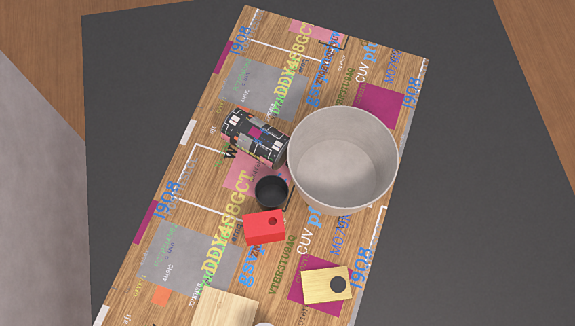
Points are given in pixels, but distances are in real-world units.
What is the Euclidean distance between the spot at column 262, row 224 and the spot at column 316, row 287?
approximately 0.140 metres
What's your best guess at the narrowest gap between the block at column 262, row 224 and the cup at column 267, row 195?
approximately 0.008 metres
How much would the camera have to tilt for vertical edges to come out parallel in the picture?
approximately 68 degrees
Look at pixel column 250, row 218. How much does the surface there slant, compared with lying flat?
approximately 0 degrees
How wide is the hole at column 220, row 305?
approximately 0.010 metres
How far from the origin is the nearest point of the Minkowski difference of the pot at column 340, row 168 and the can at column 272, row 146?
approximately 0.009 metres
